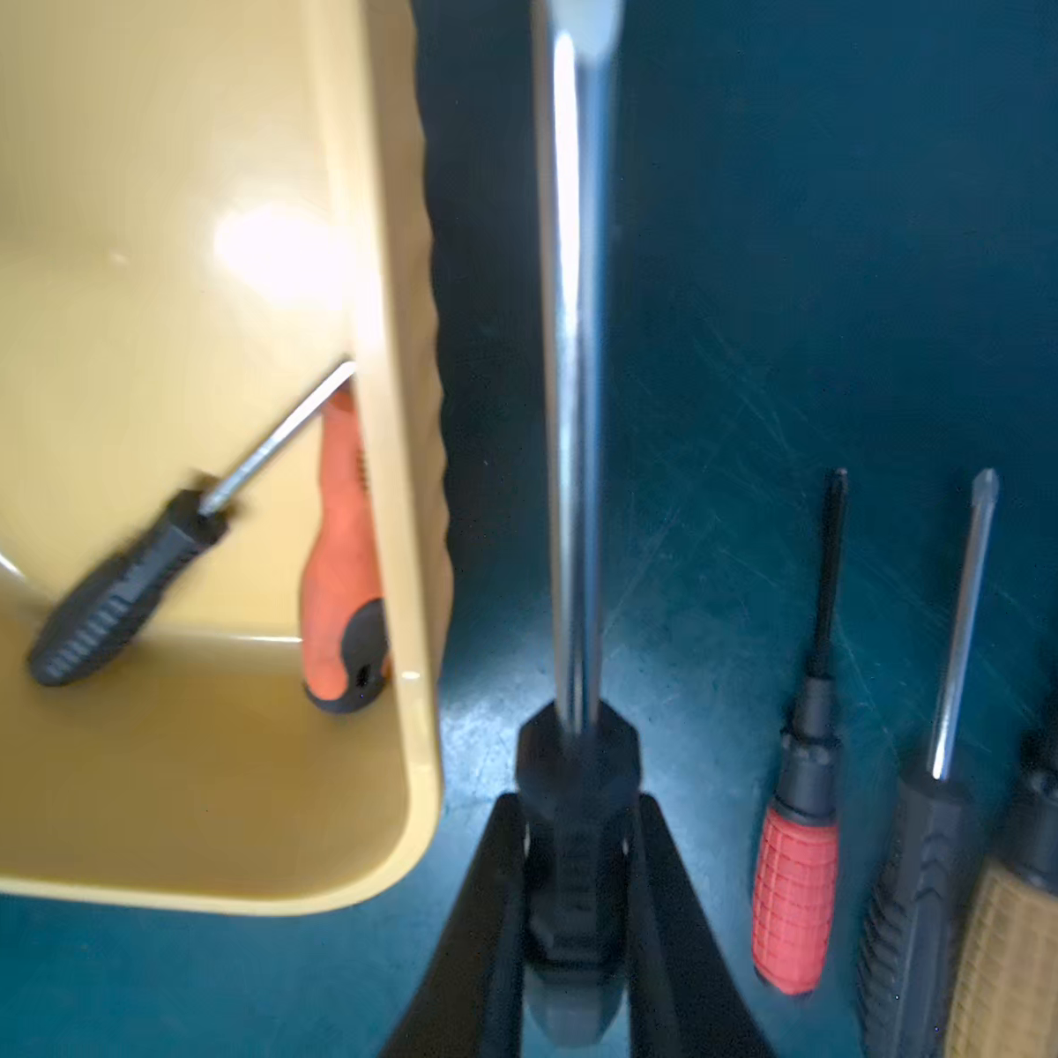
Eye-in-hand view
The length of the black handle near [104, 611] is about 7 centimetres.
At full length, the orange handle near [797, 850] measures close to 4 centimetres.
